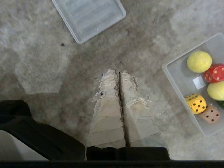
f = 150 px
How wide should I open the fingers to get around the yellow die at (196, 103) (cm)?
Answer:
5.0 cm
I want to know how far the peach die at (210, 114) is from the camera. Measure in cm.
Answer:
45.5 cm
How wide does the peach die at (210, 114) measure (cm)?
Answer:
4.8 cm
